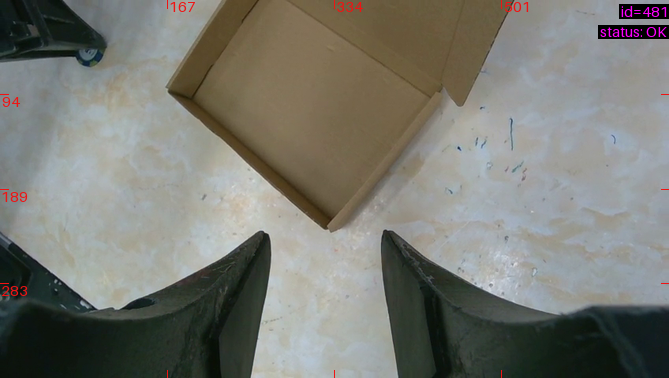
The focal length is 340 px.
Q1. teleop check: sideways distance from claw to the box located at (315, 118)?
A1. 1.2 cm left

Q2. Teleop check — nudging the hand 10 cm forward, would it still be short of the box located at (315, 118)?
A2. yep

